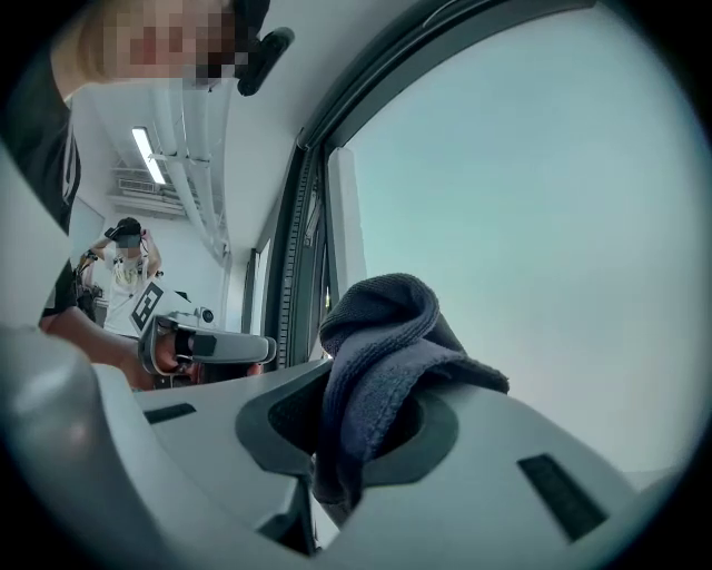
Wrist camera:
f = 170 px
quick q: the spot at (302, 376) under 5.8 in from the cam? True or false?

true

quick q: the spot at (371, 213) under 30 in from the cam? True or false?

true

quick q: the spot at (230, 184) under 10 in from the cam? True or false?

false

quick q: the spot at (491, 346) under 17 in from the cam? True or false?

true

quick q: the spot at (453, 146) under 3.4 in from the cam? True or false?

false

quick q: the spot at (304, 150) under 10 in from the cam? True or false?

false

What's the depth to the spot at (451, 272)? No need to be exact. Answer in a sentence.

From the viewpoint of this photo, the spot at (451, 272) is 9 in away.

